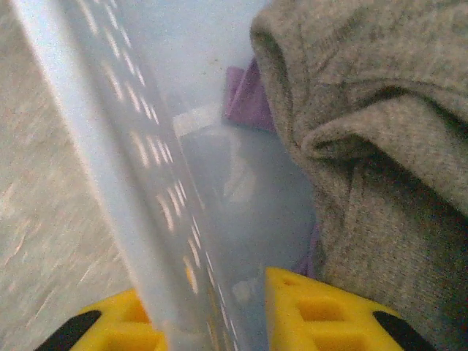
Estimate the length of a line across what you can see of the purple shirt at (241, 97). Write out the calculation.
Physical size ≈ 2.9 cm
Opposite edges: (233, 66), (250, 127)
Apparent size = √((250 − 233)² + (127 − 66)²) = 63 px
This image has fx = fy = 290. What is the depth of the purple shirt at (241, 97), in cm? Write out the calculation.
Distance = focal length × physical size ÷ apparent size = 290 × 2.9 ÷ 63 = 13.3 cm
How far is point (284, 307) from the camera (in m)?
0.066
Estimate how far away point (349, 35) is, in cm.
7.0
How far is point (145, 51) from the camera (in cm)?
12.6
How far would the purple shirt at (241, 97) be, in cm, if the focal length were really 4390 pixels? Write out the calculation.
Distance = focal length × physical size ÷ apparent size = 4390 × 2.9 ÷ 63 = 202.1 cm
